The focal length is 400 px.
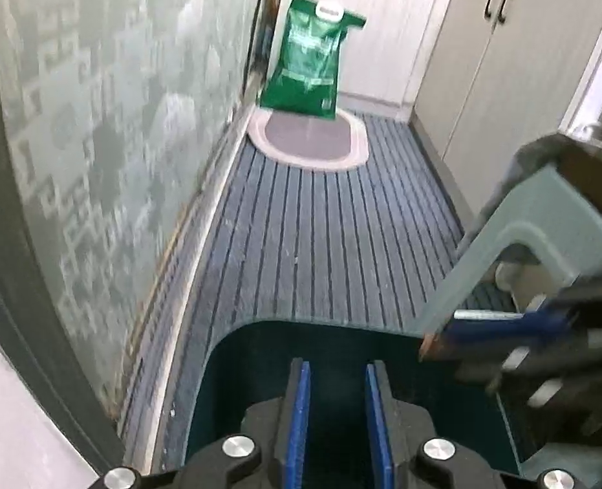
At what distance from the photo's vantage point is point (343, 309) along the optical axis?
2.320 ft

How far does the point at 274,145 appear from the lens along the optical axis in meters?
1.137

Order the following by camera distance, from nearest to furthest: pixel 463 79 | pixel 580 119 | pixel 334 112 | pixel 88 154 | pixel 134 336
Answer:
pixel 88 154
pixel 134 336
pixel 580 119
pixel 463 79
pixel 334 112

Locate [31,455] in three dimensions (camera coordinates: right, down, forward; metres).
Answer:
(-0.119, 0.086, 0.123)

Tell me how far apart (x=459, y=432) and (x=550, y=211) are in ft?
0.670

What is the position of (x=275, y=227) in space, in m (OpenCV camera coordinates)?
(-0.054, -0.037, 0.853)

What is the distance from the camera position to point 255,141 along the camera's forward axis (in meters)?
1.123

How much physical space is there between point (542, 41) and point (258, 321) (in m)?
0.823

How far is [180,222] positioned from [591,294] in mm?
550

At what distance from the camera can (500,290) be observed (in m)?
0.822

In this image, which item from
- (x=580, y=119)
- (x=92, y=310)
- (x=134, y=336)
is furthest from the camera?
(x=580, y=119)

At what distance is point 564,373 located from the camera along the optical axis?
0.101 m

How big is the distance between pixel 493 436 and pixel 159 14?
0.455 meters

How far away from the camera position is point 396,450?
76mm

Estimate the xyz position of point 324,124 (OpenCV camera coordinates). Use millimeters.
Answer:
(77, -415, 1330)

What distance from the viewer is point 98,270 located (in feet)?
0.975

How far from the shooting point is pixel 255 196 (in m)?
0.922

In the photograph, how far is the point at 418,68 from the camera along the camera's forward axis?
1380 millimetres

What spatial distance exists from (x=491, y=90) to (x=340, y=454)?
2.984ft

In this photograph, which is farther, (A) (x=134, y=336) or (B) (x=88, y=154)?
(A) (x=134, y=336)

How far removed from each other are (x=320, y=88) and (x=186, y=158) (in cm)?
89.2

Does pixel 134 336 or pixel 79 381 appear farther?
pixel 134 336

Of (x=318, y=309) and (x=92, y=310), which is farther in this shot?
(x=318, y=309)
